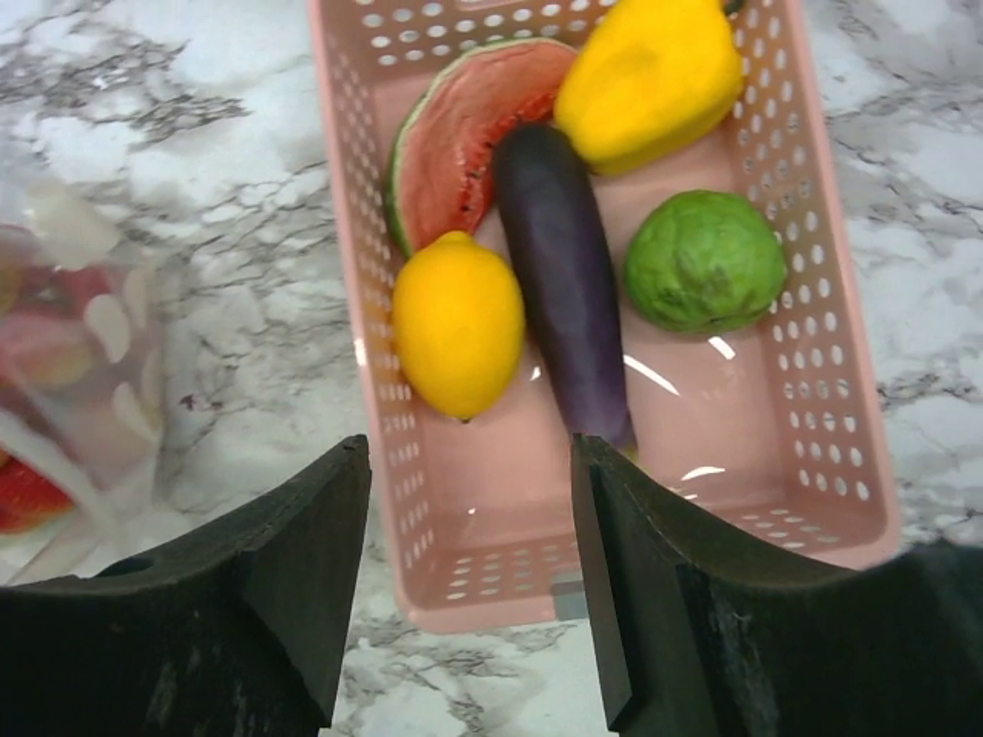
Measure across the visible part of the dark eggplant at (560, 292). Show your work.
True size ≈ 4.5 cm
Edges: (525, 302), (614, 279)
Size in the image = √((614 − 525)² + (302 − 279)²) = 92 px
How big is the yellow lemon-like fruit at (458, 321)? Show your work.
True size ≈ 8.9 cm
Edges: (446, 234), (472, 416)
Size in the image = √((472 − 446)² + (416 − 234)²) = 184 px
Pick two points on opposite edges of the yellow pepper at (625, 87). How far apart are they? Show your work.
True size ≈ 8.6 cm
Edges: (561, 87), (742, 87)
Size in the image = 742 − 561 = 181 px
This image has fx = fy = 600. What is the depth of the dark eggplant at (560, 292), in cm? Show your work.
Distance = focal length × true size ÷ size in the image = 600 × 4.5 ÷ 92 = 29.3 cm
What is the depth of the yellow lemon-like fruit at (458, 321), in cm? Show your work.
Distance = focal length × true size ÷ size in the image = 600 × 8.9 ÷ 184 = 29.0 cm
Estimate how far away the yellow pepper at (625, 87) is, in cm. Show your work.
Distance = focal length × true size ÷ size in the image = 600 × 8.6 ÷ 181 = 28.5 cm
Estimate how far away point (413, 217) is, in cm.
30.9
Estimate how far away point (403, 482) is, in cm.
27.6
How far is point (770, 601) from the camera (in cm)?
4.4
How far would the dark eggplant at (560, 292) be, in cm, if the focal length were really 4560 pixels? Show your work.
Distance = focal length × true size ÷ size in the image = 4560 × 4.5 ÷ 92 = 223.0 cm
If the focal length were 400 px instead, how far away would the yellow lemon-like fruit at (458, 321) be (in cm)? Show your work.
Distance = focal length × true size ÷ size in the image = 400 × 8.9 ÷ 184 = 19.3 cm
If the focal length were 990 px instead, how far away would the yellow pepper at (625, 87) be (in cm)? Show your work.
Distance = focal length × true size ÷ size in the image = 990 × 8.6 ÷ 181 = 47.0 cm
